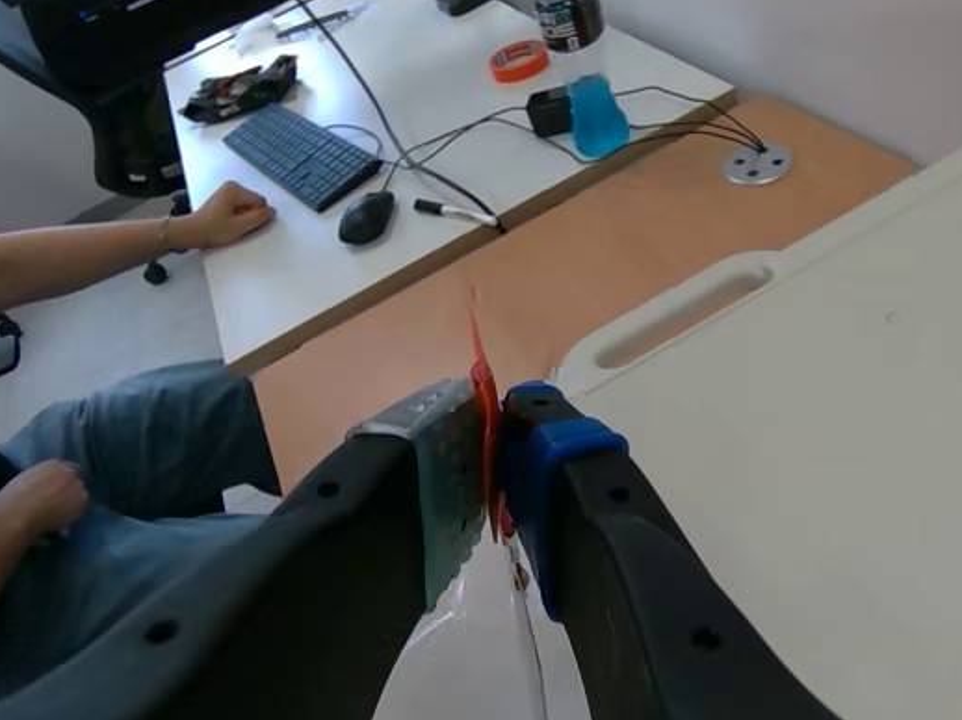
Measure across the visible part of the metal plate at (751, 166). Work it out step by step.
Actual size ≈ 7.2 cm
Edge pixels: (725, 164), (792, 164)
Size in the image = 792 - 725 = 67 px
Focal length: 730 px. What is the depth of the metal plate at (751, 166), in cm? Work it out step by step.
Depth = focal length × actual size / size in the image = 730 × 7.2 / 67 = 78.4 cm
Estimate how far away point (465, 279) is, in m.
0.802
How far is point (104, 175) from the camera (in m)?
2.130
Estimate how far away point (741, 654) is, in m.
0.064
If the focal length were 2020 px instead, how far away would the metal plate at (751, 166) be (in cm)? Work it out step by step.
Depth = focal length × actual size / size in the image = 2020 × 7.2 / 67 = 217.1 cm
